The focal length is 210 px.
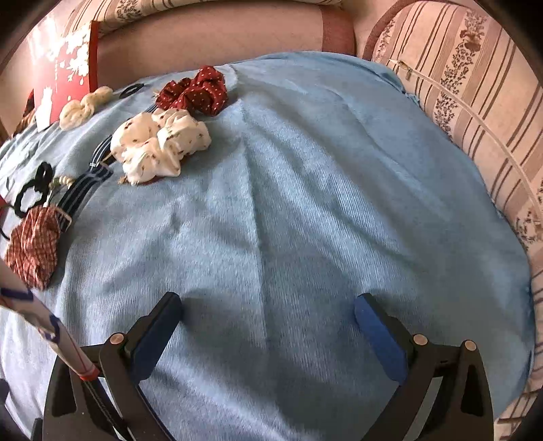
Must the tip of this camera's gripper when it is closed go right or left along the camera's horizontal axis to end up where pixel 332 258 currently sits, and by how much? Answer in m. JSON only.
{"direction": "right", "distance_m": 0.037}

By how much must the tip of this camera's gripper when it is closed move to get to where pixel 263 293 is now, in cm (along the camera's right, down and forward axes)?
(-0.4, -0.4, -2.0)

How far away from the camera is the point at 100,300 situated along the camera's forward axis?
100 millimetres

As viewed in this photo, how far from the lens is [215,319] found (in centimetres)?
10.2

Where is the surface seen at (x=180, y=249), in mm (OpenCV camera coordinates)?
(-55, 9, 122)

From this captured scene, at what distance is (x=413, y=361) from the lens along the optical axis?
5.1 centimetres

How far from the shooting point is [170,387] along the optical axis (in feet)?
0.262

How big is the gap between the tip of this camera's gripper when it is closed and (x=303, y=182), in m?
0.078

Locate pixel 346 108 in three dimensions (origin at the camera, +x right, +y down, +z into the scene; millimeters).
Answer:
(98, -158, 214)

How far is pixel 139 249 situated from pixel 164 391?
0.092 metres

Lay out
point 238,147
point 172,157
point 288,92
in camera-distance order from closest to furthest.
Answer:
point 172,157
point 238,147
point 288,92

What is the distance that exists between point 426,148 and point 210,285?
278 millimetres

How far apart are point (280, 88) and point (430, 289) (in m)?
0.282

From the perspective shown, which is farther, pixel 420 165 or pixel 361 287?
pixel 420 165

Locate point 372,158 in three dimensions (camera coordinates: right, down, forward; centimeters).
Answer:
(9.6, -6.9, 16.7)

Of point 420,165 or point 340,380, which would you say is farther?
point 420,165

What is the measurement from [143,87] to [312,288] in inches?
16.37

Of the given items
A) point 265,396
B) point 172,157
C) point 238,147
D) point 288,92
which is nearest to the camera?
point 265,396

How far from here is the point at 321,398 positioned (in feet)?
0.263

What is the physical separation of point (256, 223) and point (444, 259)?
0.147m

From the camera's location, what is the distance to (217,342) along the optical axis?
95 millimetres

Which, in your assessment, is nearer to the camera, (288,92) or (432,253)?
(432,253)

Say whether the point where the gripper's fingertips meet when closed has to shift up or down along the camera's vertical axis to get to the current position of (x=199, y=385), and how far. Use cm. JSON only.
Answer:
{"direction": "down", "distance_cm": 4.2}

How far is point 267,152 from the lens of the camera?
6.19 inches

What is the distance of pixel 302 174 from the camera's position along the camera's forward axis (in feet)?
0.482

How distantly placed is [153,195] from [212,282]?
8.9 centimetres

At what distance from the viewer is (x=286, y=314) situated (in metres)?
0.104
